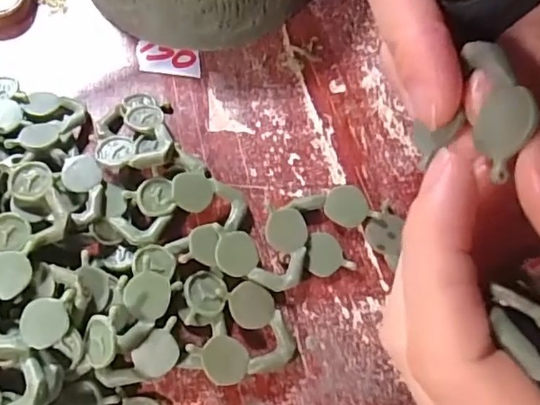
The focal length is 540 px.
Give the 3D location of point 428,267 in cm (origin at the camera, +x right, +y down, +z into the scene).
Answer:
(3.0, 1.2, 11.2)

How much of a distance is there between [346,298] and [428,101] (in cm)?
8.9

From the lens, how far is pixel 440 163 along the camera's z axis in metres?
0.119

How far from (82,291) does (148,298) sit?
22 mm

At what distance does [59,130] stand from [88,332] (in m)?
0.081

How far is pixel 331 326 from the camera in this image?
19.5cm

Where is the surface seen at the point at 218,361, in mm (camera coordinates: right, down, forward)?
(-18, 51, 179)

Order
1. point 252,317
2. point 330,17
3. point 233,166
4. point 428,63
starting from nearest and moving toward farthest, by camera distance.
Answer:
point 428,63 → point 252,317 → point 233,166 → point 330,17

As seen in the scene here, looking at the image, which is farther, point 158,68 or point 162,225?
point 158,68

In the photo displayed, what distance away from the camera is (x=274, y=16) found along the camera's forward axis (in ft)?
0.765

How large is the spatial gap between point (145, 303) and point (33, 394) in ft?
0.139

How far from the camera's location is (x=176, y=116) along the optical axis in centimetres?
22.0

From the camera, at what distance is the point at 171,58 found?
22.9 centimetres

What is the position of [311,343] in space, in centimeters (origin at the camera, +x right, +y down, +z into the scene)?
(1.3, 4.8, 19.2)

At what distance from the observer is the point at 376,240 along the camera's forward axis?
0.204 m

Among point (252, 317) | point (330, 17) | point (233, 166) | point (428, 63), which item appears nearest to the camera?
point (428, 63)

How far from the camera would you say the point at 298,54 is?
235mm

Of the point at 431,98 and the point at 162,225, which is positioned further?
the point at 162,225

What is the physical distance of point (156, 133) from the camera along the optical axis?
204mm

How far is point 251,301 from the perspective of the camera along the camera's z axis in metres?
0.190

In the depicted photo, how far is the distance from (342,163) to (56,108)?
4.66 inches

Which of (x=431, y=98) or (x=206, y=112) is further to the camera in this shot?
(x=206, y=112)

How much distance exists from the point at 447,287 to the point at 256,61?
0.494ft
